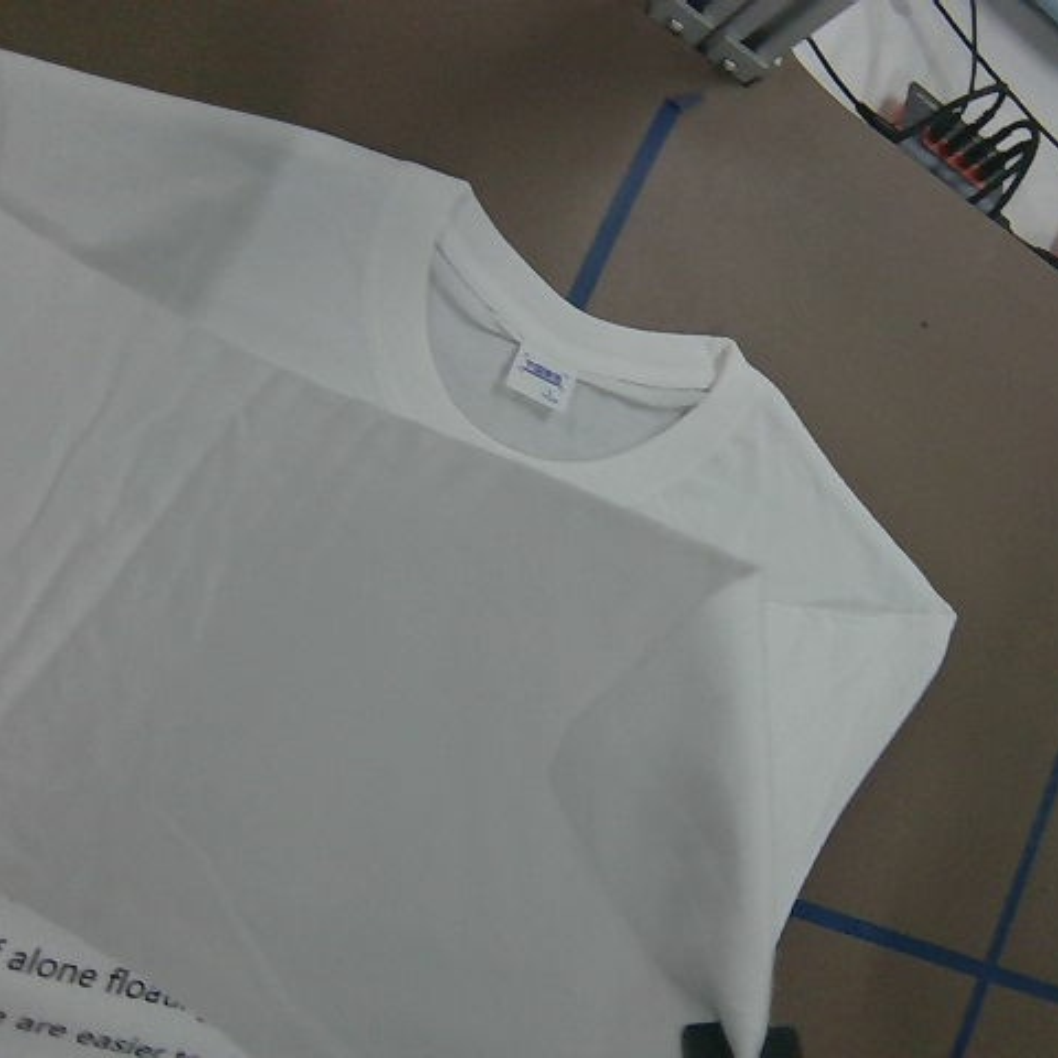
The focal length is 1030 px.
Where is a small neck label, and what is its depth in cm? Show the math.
Pixel: (536, 380)
Edge pixels: (513, 366), (570, 394)
Size in pixels = √((570 - 513)² + (394 - 366)²) = 64 px
Physical size ≈ 2.8 cm
Depth = focal length · physical size / size in pixels = 1030 · 2.8 / 64 = 45.1 cm
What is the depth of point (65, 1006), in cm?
37.3
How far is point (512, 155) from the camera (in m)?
0.468
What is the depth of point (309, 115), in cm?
42.6
